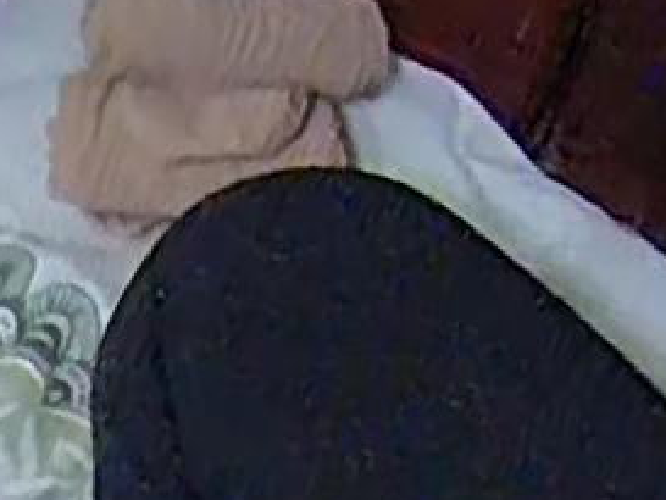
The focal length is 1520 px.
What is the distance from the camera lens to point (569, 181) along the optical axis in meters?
0.64

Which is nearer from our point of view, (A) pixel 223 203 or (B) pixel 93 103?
(A) pixel 223 203

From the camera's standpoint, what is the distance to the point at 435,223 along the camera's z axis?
44.9 centimetres

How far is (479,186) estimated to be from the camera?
0.63 metres

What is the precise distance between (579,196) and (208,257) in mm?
223

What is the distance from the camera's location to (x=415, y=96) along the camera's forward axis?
0.63 meters

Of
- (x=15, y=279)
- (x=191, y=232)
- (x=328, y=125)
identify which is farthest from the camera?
(x=328, y=125)

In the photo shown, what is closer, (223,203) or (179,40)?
(223,203)

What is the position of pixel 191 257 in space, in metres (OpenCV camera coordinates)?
(-0.040, 0.002, 0.433)

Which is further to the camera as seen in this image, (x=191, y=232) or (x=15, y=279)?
(x=15, y=279)

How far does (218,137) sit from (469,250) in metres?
0.16

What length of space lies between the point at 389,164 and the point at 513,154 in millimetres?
50

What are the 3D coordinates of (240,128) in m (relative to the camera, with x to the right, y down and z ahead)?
(-0.035, -0.046, 0.579)

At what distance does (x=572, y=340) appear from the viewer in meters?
0.44

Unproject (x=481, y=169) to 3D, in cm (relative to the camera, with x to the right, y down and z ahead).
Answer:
(6.0, -3.3, 63.0)

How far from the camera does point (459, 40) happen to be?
612 mm

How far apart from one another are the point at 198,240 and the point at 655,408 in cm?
13.7

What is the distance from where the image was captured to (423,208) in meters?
0.45

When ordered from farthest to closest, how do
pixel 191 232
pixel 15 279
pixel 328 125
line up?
pixel 328 125 > pixel 15 279 > pixel 191 232

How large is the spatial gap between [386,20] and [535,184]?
90mm

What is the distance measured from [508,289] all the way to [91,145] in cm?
21.2

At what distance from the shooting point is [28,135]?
1.974 ft

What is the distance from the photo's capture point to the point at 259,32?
0.61 m
